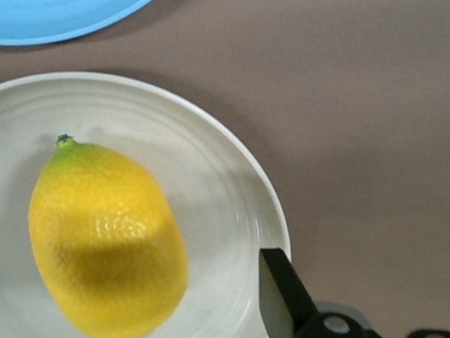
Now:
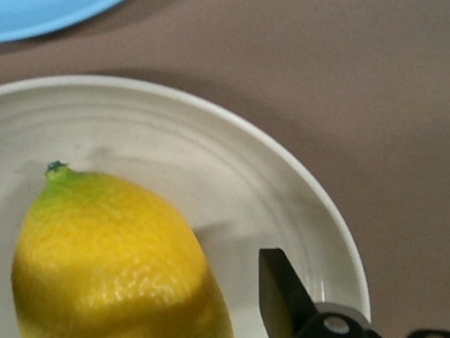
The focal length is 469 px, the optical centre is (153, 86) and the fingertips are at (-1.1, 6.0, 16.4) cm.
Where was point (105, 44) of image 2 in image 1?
[105, 48]
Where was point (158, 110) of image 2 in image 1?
[142, 101]
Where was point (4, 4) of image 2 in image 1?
[30, 16]
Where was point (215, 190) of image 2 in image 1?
[182, 163]
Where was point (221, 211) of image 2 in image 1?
[186, 179]
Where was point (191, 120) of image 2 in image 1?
[166, 109]
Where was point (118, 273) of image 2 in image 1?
[108, 211]
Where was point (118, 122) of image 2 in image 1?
[111, 108]
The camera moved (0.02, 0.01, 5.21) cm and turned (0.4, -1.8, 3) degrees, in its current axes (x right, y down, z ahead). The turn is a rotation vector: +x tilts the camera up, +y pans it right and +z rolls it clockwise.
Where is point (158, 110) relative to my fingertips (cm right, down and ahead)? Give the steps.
Match in image 1: (142, 101)
Lens distortion: small
With the camera's turn undone = (142, 101) rotated by (-0.4, 1.8, -3) degrees = (158, 104)
Shift in y = 104 - 110 = -6 px, too small to triangulate
Estimated depth: about 15.5 cm
Right of the camera = (x - centre x) * depth / focal length = (158 - 153) * 15.5 / 469 = 0.2 cm
Down from the camera = (y - centre y) * depth / focal length = (110 - 86) * 15.5 / 469 = 0.8 cm
Offset = (right, down, depth) - fingertips = (0.2, 0.8, 15.5) - (-1.1, 6.0, 16.4) = (1.3, -5.2, -0.9) cm
Would the fingertips close on that exact spot? no
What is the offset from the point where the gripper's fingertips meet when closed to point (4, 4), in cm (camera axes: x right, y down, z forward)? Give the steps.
Match in image 1: (30, 16)
Lens distortion: small
With the camera's turn undone = (30, 16) rotated by (-0.4, 1.8, -3) degrees = (42, 26)
Shift in x = 42 - 4 = 38 px
Pixels from centre = 42 - 153 = -111 px
Depth = (focal length * move right - pixels from centre * move ahead) / shift = (469 * 0.02 - (-111) * 5.21) / 38 = (9.38 - (-578.31)) / 38 = 587.69 / 38 = 15.5 cm
Right of the camera = (x - centre x) * depth / focal length = (4 - 153) * 15.5 / 469 = -4.9 cm
Down from the camera = (y - centre y) * depth / focal length = (4 - 86) * 15.5 / 469 = -2.7 cm
Offset = (right, down, depth) - fingertips = (-4.9, -2.7, 15.5) - (-1.1, 6.0, 16.4) = (-3.8, -8.7, -0.9) cm
Would the fingertips close on that exact spot? no
